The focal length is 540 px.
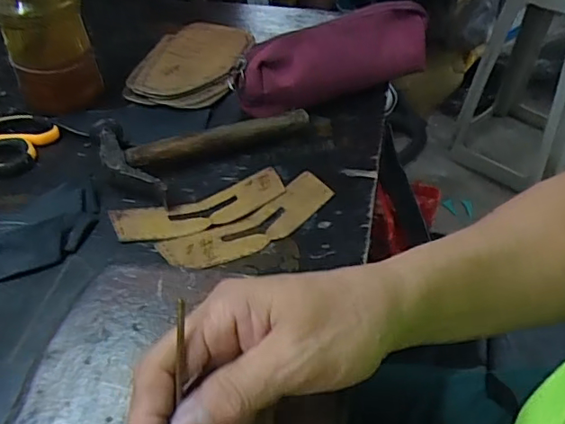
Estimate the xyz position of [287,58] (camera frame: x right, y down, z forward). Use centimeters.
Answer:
(0.5, -14.2, 49.6)

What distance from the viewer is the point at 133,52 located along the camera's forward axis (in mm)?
656

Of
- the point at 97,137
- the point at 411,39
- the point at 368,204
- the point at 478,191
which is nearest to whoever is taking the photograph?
the point at 368,204

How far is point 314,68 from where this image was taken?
513mm

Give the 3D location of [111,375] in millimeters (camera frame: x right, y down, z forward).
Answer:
(-97, 93, 303)

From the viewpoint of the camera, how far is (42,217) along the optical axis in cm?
40.4

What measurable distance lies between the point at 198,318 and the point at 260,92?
12.19 inches

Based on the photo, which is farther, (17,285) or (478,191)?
(478,191)

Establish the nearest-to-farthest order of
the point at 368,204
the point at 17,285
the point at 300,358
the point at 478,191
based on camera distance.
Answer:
the point at 300,358 → the point at 17,285 → the point at 368,204 → the point at 478,191

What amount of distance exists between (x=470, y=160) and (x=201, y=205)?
1354 millimetres

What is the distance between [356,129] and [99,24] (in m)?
0.354

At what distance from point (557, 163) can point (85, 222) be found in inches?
55.52

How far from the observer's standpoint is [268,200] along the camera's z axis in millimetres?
433

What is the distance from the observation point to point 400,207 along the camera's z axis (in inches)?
33.82

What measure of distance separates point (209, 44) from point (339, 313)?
0.479 metres

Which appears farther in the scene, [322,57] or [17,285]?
[322,57]

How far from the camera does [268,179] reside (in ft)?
1.486

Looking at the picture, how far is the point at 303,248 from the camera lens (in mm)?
397

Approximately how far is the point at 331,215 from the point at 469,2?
1.589 metres

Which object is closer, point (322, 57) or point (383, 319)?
point (383, 319)

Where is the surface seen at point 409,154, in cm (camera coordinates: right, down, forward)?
(38.7, -17.4, 162.7)

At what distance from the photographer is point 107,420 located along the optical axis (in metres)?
0.283

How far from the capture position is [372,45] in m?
0.531
